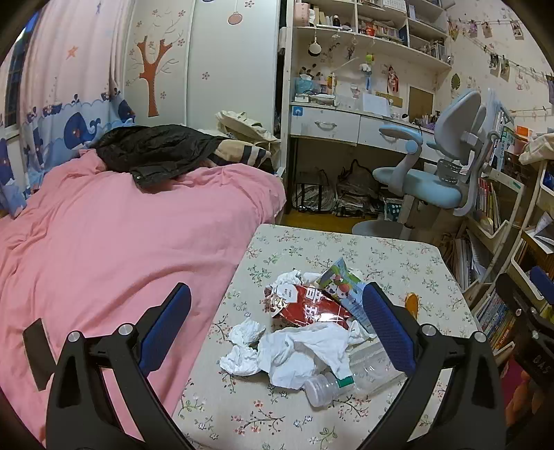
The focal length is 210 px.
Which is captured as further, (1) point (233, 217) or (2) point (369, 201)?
(2) point (369, 201)

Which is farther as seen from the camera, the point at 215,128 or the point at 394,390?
the point at 215,128

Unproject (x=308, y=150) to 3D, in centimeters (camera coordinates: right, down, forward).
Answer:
(27.7, -63.6, 171.7)

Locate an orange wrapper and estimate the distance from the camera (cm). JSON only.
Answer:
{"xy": [411, 302], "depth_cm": 31.7}

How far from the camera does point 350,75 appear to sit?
4.391 feet

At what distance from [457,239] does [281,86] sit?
4.272 ft

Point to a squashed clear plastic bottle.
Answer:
(350, 376)

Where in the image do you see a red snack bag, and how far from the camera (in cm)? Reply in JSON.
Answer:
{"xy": [307, 308], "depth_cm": 30.1}

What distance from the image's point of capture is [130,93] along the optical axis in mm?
1090

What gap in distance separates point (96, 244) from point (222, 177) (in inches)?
19.07

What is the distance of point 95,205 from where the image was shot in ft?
1.390

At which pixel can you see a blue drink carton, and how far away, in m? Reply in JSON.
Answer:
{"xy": [343, 287], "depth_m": 0.288}

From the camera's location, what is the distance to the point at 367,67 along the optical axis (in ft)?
3.975

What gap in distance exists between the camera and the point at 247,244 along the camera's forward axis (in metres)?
0.495

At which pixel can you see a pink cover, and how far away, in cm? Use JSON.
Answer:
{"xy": [113, 242], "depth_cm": 32.4}

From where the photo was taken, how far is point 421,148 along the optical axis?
578mm

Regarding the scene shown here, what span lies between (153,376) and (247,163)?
0.781m

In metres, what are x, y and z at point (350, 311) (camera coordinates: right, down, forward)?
(0.110, 0.127, 0.282)

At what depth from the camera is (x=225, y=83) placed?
1.065m

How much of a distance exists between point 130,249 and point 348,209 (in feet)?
4.947

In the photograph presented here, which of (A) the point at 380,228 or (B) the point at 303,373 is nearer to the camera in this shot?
(B) the point at 303,373

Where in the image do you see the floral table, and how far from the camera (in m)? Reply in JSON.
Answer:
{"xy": [391, 259], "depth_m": 0.456}

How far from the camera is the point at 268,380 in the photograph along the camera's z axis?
0.720 feet
